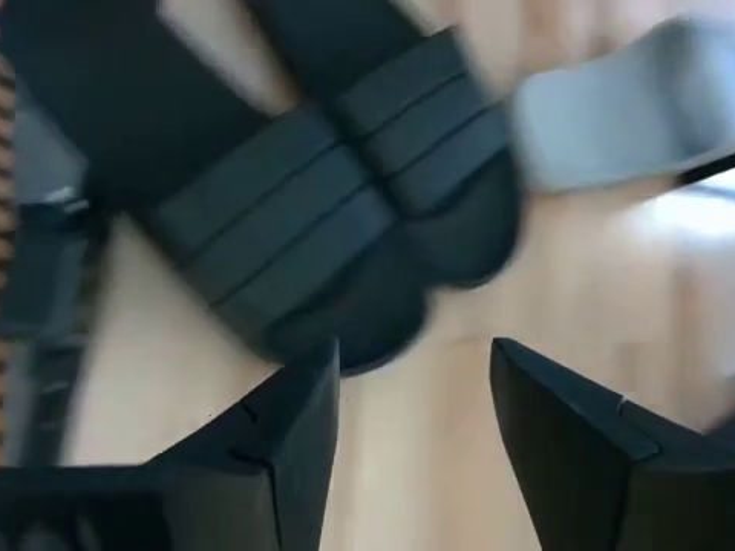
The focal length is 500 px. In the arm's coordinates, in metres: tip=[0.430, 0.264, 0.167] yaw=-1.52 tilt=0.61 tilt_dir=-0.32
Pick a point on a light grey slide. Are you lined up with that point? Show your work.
Light grey slide: at (630, 115)
Spot straight below the gripper: (322, 373)
Offset right in the image ≈ 0.228 m
Offset up in the image ≈ 0.194 m
Image right, in the arm's axes = (cos(yaw), sin(yaw)) = (cos(-1.52), sin(-1.52)) = (0.051, -0.999)
Image up, in the arm's axes = (-sin(yaw), cos(yaw)) = (0.999, 0.051)
Move = offset right × image right + offset up × image up = 0.228 × (0.051, -0.999) + 0.194 × (0.999, 0.051) = (0.205, -0.218) m
Goal = tip + move = (0.430, 0.264) + (0.205, -0.218) = (0.635, 0.046) m
Distance to move = √(0.205² + (-0.218)²) = 0.299 m
Lined up (within 0.02 m)? 0.299 ≥ 0.02, so no
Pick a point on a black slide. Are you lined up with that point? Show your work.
Black slide: at (380, 74)
Spot straight below the gripper: (322, 373)
Offset right in the image ≈ 0.015 m
Offset up in the image ≈ 0.142 m
Image right, in the arm's axes = (cos(yaw), sin(yaw)) = (cos(-1.52), sin(-1.52)) = (0.051, -0.999)
Image up, in the arm's axes = (-sin(yaw), cos(yaw)) = (0.999, 0.051)
Move = offset right × image right + offset up × image up = 0.015 × (0.051, -0.999) + 0.142 × (0.999, 0.051) = (0.143, -0.008) m
Goal = tip + move = (0.430, 0.264) + (0.143, -0.008) = (0.573, 0.256) m
Distance to move = √(0.143² + (-0.008)²) = 0.143 m
Lined up (within 0.02 m)? 0.143 ≥ 0.02, so no
